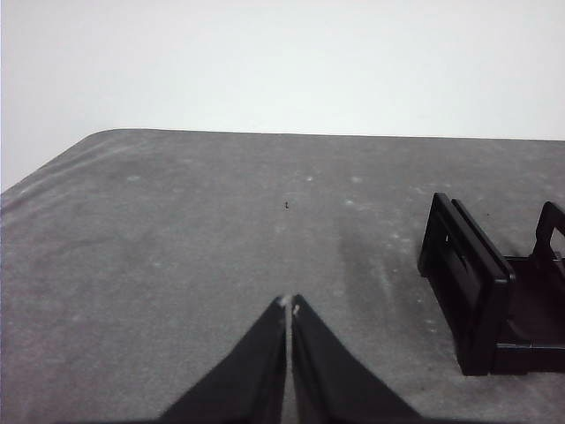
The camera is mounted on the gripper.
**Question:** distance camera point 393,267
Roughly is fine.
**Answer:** approximately 37 centimetres

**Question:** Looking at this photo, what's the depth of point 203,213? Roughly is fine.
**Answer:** approximately 46 centimetres

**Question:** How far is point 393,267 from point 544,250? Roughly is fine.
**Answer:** approximately 12 centimetres

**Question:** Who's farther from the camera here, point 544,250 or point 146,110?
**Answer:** point 146,110

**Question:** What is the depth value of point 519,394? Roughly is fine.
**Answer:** approximately 25 centimetres

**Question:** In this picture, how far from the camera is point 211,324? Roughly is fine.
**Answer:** approximately 30 centimetres

